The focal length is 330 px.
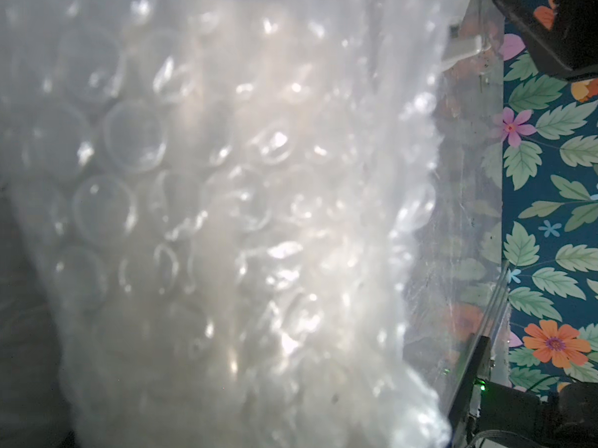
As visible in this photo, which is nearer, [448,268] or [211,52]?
[211,52]

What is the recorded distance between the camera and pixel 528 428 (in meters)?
0.389

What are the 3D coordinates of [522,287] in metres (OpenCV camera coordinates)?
(0.389, 0.107, 0.689)

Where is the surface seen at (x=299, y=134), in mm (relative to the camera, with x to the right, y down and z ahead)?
(0, -14, 55)

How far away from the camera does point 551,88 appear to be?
0.585 metres

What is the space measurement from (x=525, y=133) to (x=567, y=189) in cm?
10.3

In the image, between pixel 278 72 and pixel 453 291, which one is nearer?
pixel 278 72

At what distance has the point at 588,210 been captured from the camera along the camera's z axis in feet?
2.004

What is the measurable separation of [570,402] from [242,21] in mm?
467

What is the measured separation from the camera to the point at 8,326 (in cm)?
6.7

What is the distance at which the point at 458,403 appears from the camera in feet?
1.343

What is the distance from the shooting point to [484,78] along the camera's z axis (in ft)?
1.564

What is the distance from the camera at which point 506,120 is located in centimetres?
62.1

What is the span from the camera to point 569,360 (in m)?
0.690

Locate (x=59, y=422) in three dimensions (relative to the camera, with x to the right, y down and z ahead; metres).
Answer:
(-0.062, 0.049, 0.077)

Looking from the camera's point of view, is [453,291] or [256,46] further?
[453,291]

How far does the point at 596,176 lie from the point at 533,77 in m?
0.166

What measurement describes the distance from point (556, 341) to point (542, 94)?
0.400 m

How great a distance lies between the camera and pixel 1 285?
6.5cm

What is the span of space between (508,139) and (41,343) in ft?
2.311
